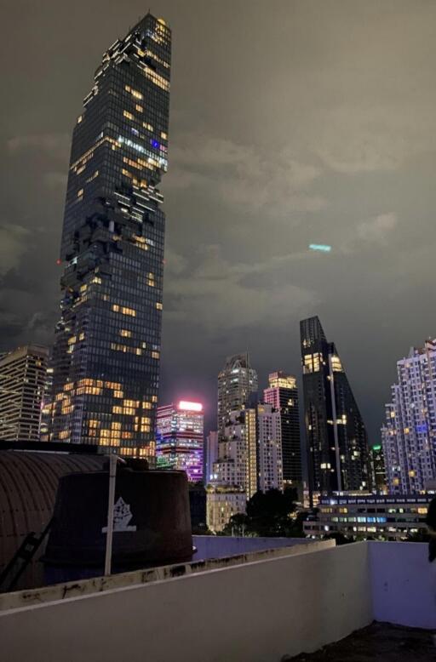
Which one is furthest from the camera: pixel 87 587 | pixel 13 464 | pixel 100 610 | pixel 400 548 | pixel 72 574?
pixel 13 464

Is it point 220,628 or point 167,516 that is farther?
point 167,516

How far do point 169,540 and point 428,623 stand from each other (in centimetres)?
719

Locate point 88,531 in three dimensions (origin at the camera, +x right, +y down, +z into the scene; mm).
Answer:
(-3495, 5398, 12750)

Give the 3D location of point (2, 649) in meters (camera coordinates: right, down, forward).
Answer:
(-2.04, 3.02, 4.48)

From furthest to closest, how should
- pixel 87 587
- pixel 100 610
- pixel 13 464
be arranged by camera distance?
pixel 13 464 > pixel 87 587 > pixel 100 610

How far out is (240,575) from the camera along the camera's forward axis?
6926mm

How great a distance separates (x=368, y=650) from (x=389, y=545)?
84.1 inches

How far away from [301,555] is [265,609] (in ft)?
3.98

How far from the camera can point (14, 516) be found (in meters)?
19.3

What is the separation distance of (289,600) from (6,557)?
1439 centimetres

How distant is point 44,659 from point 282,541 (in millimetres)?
12786

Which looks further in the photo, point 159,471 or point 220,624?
point 159,471

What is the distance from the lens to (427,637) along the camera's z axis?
8.52 meters

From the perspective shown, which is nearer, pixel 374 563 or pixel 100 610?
pixel 100 610

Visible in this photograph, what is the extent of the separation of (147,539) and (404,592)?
680cm

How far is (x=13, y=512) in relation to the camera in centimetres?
1947

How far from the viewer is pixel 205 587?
639 centimetres

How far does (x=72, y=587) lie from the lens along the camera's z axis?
6156 mm

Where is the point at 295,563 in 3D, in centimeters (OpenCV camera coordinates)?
(129, 390, 792)

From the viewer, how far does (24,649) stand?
4637mm

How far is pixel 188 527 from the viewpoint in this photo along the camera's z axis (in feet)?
48.9

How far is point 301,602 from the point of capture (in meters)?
7.97
